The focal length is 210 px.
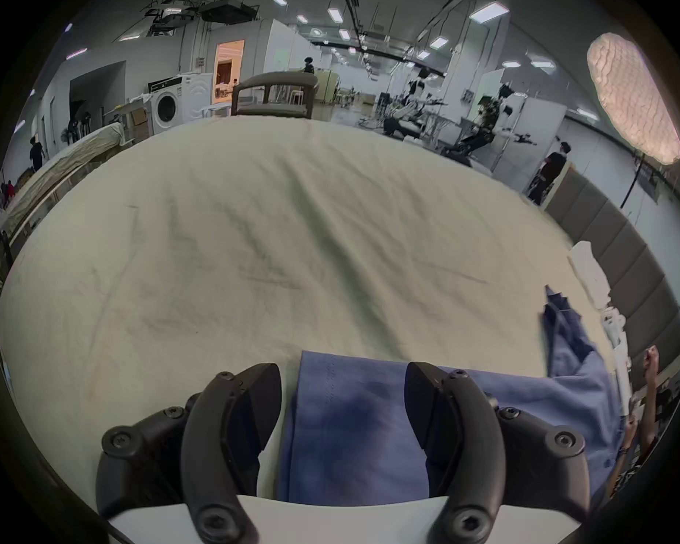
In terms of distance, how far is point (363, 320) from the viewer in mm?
155

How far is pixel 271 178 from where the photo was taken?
0.277m

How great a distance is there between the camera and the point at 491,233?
31.7 cm

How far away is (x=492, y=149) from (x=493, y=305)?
13.258 feet

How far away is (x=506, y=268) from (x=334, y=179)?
304 millimetres

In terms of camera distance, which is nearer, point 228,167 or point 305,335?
point 305,335

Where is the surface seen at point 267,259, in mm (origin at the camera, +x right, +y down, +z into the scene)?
(-64, -11, 176)

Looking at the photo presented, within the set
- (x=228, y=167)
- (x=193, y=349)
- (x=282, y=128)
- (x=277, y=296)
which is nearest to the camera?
(x=193, y=349)

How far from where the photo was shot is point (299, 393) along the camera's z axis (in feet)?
0.359

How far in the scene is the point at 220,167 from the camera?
11.29 inches

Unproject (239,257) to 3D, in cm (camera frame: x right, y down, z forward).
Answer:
(-8.9, -1.3, 17.2)

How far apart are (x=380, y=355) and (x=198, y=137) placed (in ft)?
2.215

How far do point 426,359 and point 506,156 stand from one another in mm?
3782

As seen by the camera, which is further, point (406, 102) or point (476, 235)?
point (406, 102)

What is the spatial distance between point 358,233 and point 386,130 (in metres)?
4.075

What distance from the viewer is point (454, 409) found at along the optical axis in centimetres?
5.8

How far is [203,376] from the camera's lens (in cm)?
10.3

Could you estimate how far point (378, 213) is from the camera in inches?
10.36

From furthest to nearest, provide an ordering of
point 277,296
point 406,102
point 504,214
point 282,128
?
point 406,102
point 282,128
point 504,214
point 277,296

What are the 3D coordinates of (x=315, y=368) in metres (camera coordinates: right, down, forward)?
(-0.016, 0.061, 0.121)

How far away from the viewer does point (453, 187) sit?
43.2 centimetres

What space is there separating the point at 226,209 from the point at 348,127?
71.6 centimetres
